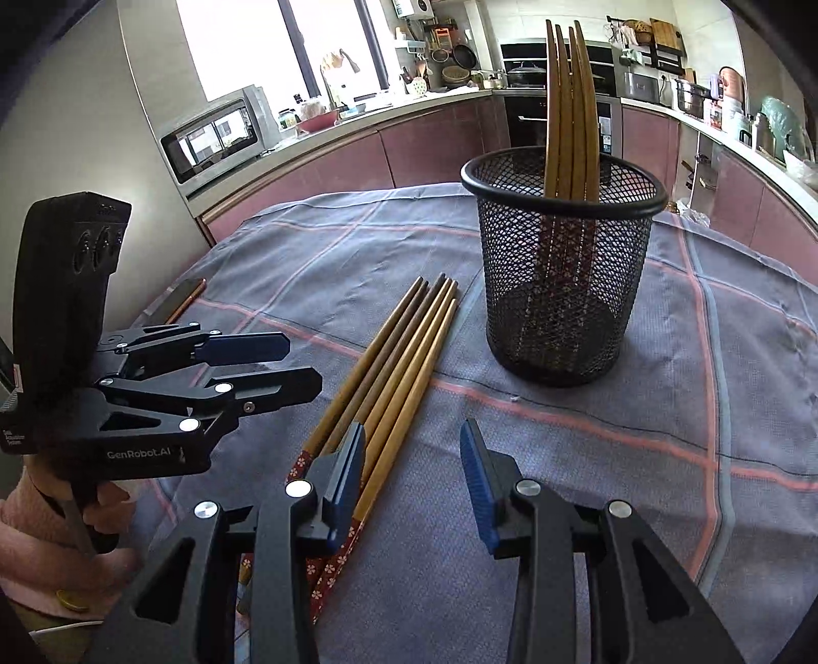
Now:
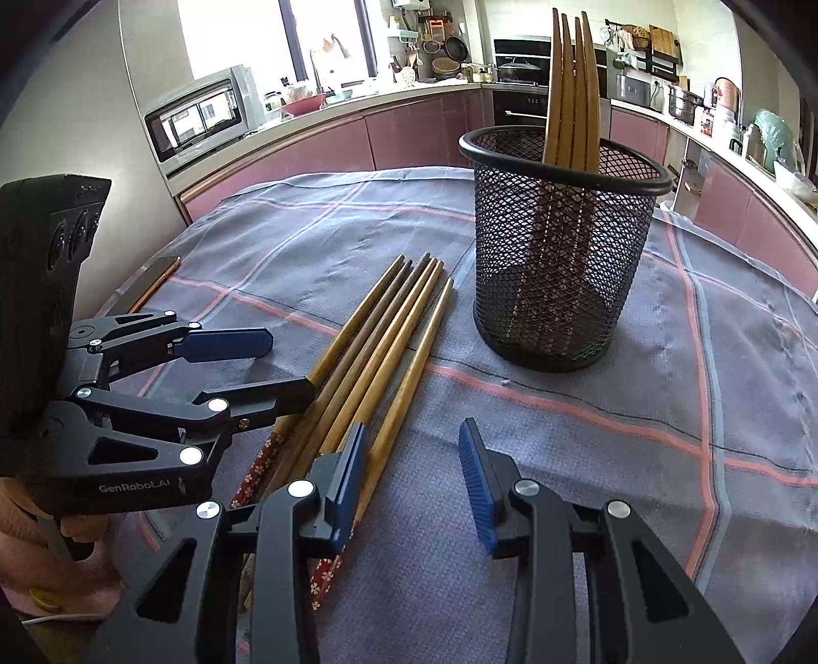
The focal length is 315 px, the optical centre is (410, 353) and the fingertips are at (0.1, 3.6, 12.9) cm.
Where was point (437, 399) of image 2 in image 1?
[451, 416]
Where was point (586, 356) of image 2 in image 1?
[593, 371]
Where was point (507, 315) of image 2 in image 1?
[516, 335]
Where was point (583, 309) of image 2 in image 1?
[588, 327]
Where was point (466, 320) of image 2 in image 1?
[479, 339]
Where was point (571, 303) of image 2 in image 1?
[576, 322]
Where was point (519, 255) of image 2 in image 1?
[524, 277]
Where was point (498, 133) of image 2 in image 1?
[500, 157]
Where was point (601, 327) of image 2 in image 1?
[606, 342]
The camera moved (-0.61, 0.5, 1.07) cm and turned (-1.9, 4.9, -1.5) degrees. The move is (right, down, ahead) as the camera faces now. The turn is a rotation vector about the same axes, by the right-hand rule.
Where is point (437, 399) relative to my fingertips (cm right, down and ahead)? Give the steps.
In image 1: (451, 416)
Lens distortion: small
Corrected for the turn = (451, 416) rotated by (1.9, -4.9, 1.5) degrees = (422, 405)
Shift in x = 422 - 437 = -15 px
Pixels from centre = 422 - 410 = 12 px
Depth = (focal length · move right - pixels from centre · move ahead) / shift = (315 · (-0.61) - 12 · 1.07) / (-15) = (-192.15 - 12.84) / (-15) = -204.99 / (-15) = 13.7 cm
Right of the camera = (x - centre x) · depth / focal length = (437 - 410) · 13.7 / 315 = 1.2 cm
Down from the camera = (y - centre y) · depth / focal length = (399 - 353) · 13.7 / 315 = 2.0 cm
Offset = (right, down, depth) - fingertips = (1.2, 2.0, 13.7) - (0.1, 3.6, 12.9) = (1.1, -1.6, 0.8) cm
Would the fingertips close on that exact spot? maybe
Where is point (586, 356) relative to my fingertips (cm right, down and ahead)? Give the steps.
In image 1: (593, 371)
Lens distortion: too large to triangulate
Depth by eye ≈ 13.7 cm
Right of the camera ≈ 8.6 cm
Down from the camera ≈ 0.1 cm
Offset = (right, down, depth) - fingertips = (8.6, 0.1, 13.7) - (0.1, 3.6, 12.9) = (8.5, -3.5, 0.8) cm
Would the fingertips close on that exact spot? no
